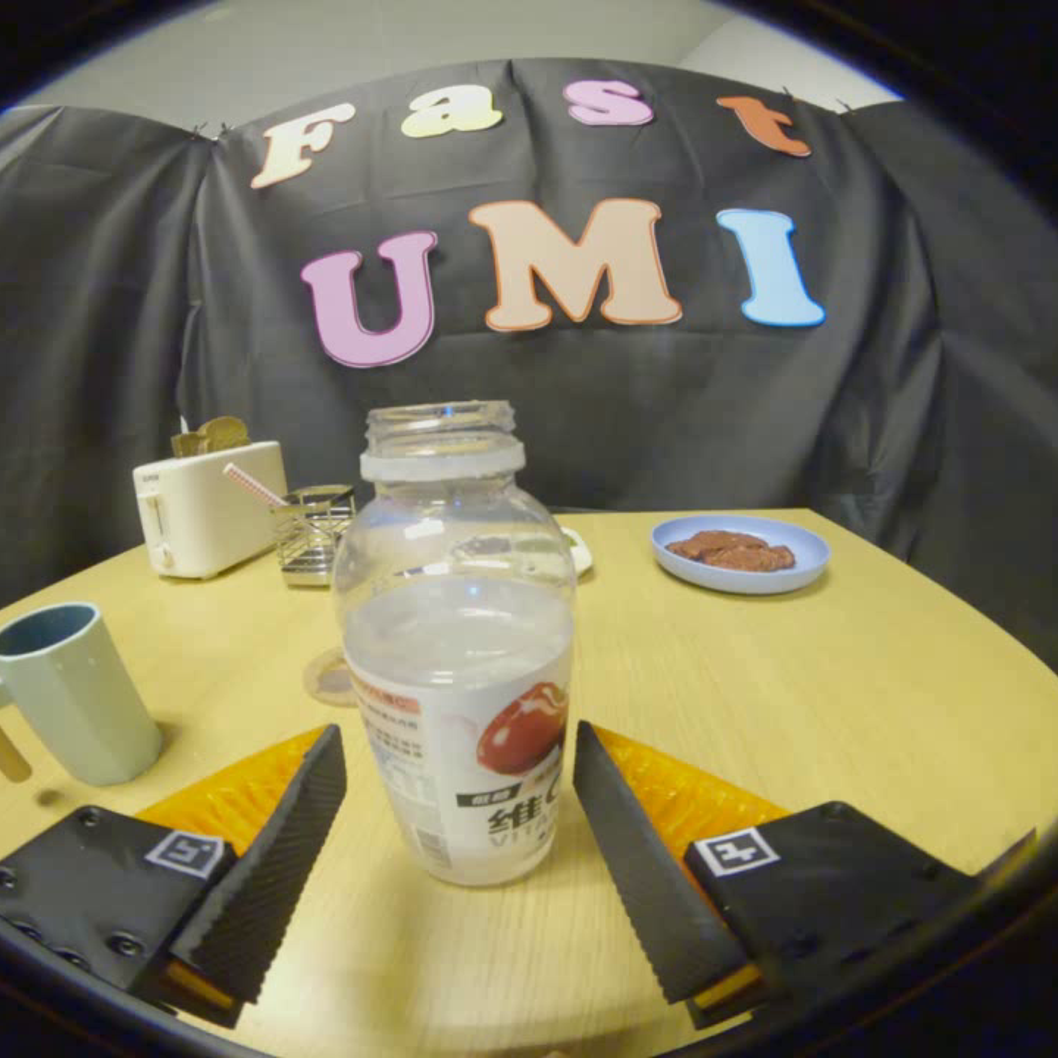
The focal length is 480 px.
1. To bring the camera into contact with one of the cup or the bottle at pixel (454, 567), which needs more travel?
The cup
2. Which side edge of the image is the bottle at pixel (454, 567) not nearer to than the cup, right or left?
Left
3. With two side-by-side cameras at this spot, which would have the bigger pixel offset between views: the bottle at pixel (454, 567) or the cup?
The bottle
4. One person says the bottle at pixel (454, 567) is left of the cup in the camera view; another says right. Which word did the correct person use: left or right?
Right
